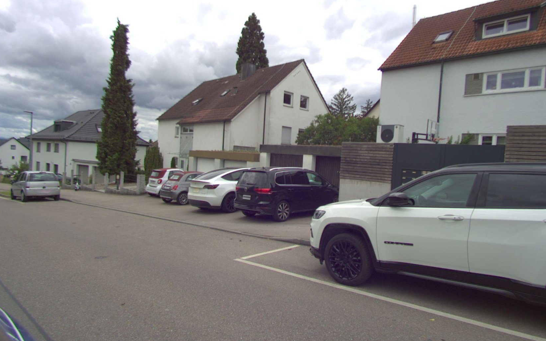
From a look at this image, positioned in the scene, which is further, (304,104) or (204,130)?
(304,104)

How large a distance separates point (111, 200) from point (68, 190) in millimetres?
11146

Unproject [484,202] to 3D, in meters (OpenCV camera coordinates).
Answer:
(2.25, 0.33, 3.48)

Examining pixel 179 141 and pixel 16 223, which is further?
pixel 179 141

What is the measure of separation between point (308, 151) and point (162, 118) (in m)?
22.1

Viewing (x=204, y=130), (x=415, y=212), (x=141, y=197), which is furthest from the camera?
(x=204, y=130)

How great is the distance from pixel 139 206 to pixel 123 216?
9.31ft

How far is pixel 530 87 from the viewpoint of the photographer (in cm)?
1372

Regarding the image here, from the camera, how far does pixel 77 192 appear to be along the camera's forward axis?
77.9ft

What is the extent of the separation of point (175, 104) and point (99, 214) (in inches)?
928

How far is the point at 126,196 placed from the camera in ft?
63.0

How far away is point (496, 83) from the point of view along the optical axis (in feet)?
57.4

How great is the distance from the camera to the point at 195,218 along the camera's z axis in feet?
36.7

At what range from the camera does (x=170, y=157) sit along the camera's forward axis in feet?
103

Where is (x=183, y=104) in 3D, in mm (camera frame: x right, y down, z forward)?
(-8877, -6384, 32828)

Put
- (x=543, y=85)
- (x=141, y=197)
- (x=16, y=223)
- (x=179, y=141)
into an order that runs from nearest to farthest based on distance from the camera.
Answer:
(x=16, y=223) → (x=543, y=85) → (x=141, y=197) → (x=179, y=141)

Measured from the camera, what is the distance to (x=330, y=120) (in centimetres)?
2078

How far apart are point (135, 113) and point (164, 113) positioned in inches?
273

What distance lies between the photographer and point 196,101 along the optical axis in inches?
1196

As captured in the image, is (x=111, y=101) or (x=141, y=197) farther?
(x=111, y=101)

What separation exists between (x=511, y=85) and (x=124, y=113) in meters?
25.9

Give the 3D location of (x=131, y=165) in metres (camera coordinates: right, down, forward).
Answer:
(-11.39, -0.42, 26.68)

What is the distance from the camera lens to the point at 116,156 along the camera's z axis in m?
25.4
